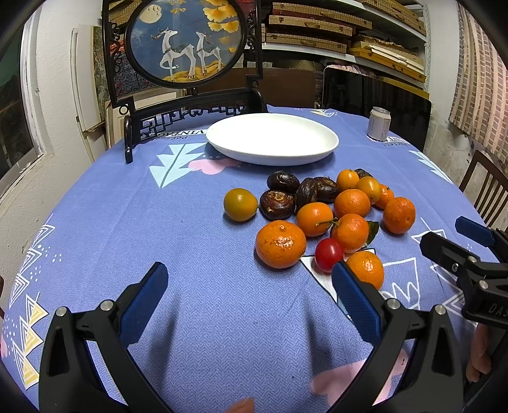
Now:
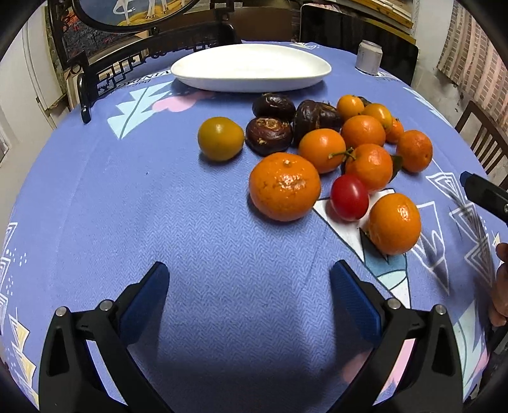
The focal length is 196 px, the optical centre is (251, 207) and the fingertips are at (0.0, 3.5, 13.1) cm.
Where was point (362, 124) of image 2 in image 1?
[349, 197]
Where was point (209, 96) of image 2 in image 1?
[236, 164]
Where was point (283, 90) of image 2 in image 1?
[295, 164]
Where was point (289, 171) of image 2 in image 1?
[283, 234]
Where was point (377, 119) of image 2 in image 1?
[365, 192]
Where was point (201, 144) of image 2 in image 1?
[225, 207]
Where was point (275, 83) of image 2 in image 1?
[288, 160]
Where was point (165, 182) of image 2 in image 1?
[196, 231]
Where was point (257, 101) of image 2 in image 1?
[270, 177]
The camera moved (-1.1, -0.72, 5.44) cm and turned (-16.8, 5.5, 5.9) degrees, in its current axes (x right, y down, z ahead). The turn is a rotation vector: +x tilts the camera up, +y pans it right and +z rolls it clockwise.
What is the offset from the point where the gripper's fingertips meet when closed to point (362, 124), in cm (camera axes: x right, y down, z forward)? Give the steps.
Same point in image 1: (349, 197)
Lens distortion: too large to triangulate
Estimated depth: about 13.8 cm
Right of the camera: about 9.5 cm
Down from the camera: about -7.1 cm
From the fingertips = (right, down, depth) - fingertips = (9.5, -7.1, 13.8) - (0.0, 3.5, 13.1) = (9.5, -10.6, 0.7) cm
Between the fingers? no
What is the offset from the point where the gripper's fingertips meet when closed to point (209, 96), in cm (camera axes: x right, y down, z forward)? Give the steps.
Same point in image 1: (236, 164)
Lens distortion: too large to triangulate
Estimated depth: about 22.7 cm
Right of the camera: about -5.6 cm
Down from the camera: about -14.9 cm
From the fingertips = (right, down, depth) - fingertips = (-5.6, -14.9, 22.7) - (0.0, 3.5, 13.1) = (-5.6, -18.4, 9.6) cm
Between the fingers? no
